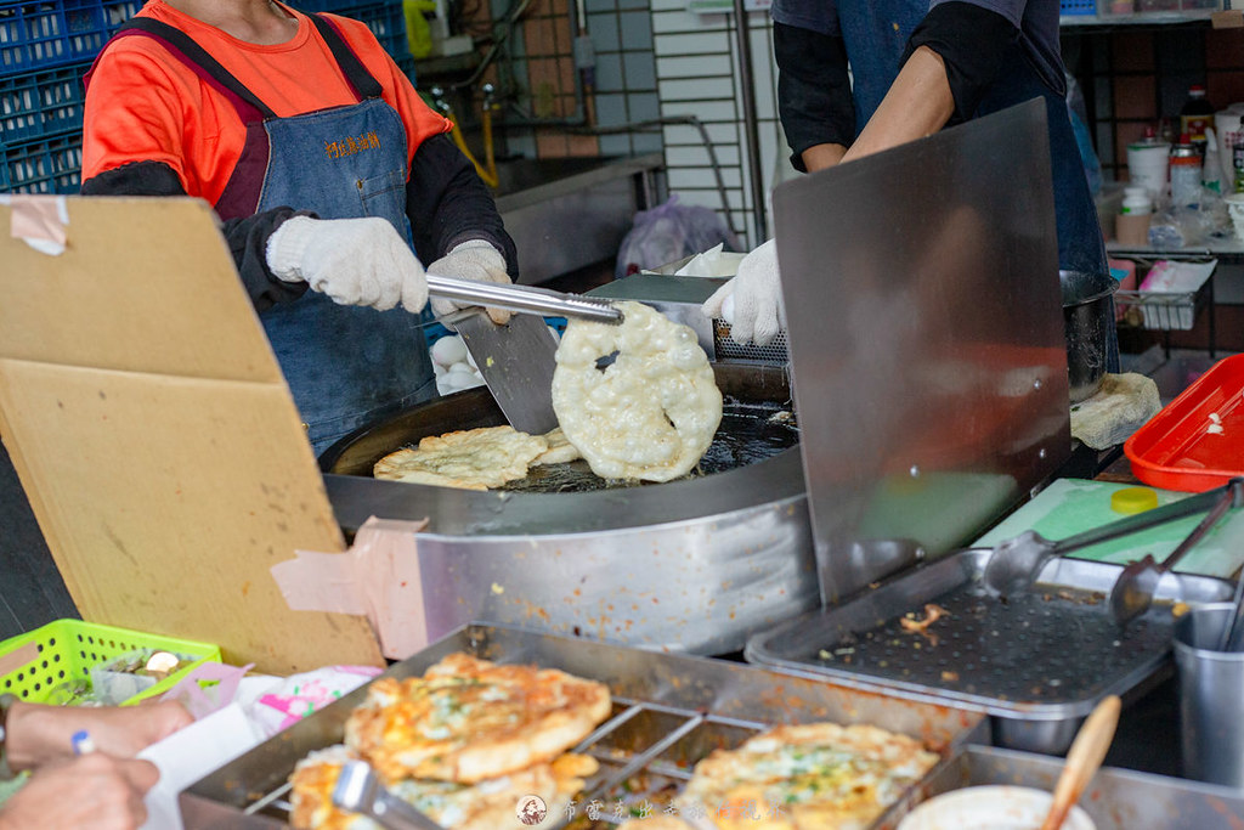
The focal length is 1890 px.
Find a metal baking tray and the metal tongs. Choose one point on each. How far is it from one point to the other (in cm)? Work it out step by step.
Metal baking tray: at (994, 642), depth ≈ 167.5 cm
Metal tongs: at (524, 299), depth ≈ 193.8 cm
Offset across the image ≈ 53.8 cm
Depth offset = 193.8 - 167.5 = 26.3 cm
Straight-line distance = √(offset across the image² + depth offset²) = √(53.8² + 26.3²) = 59.9 cm
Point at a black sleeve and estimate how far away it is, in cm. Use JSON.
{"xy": [231, 229], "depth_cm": 197.8}
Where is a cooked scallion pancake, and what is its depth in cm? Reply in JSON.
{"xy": [473, 721], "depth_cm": 159.1}
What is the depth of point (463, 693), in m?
1.630
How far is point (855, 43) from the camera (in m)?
2.720
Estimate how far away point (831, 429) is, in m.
1.691
